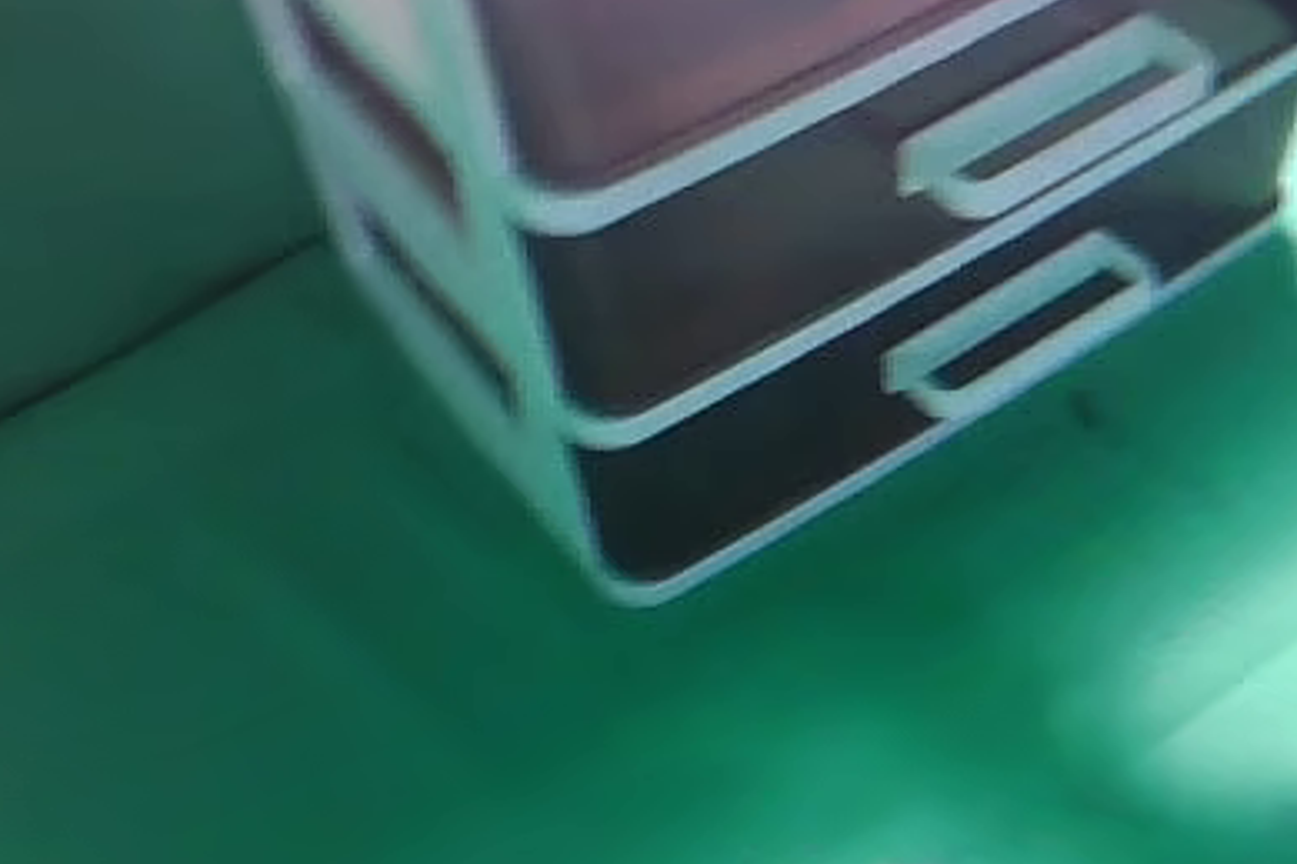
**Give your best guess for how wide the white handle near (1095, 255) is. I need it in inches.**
1.4 inches

